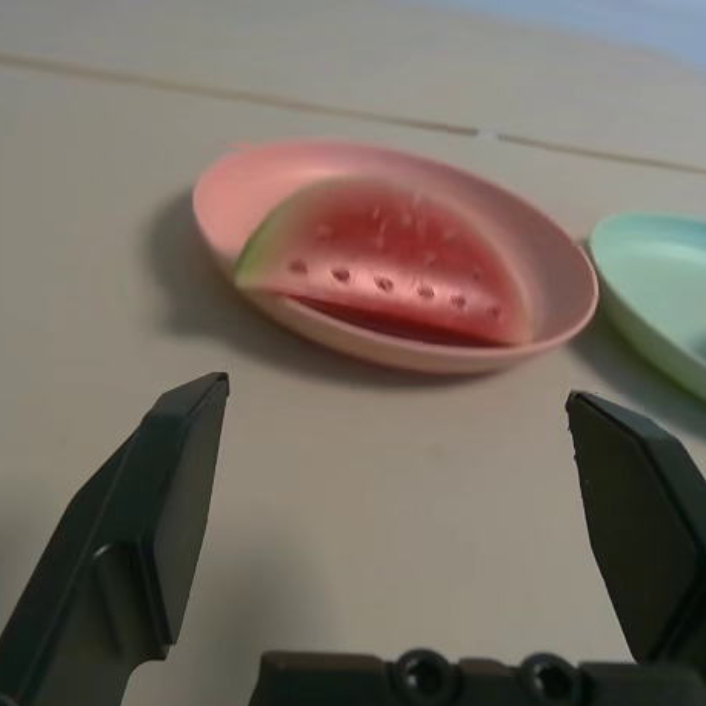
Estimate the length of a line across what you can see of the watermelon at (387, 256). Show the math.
Actual size ~ 10.6 cm
Opposite edges: (265, 220), (519, 296)
Size in the image = sqrt((519 - 265)**2 + (296 - 220)**2) = 265 px
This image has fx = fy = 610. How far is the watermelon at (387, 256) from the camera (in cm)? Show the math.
Distance = focal length * actual size / size in the image = 610 * 10.6 / 265 = 24.4 cm
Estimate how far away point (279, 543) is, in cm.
17.3
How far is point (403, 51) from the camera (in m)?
0.572
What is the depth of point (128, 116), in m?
0.368
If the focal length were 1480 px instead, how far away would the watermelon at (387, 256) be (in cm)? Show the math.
Distance = focal length * actual size / size in the image = 1480 * 10.6 / 265 = 59.2 cm
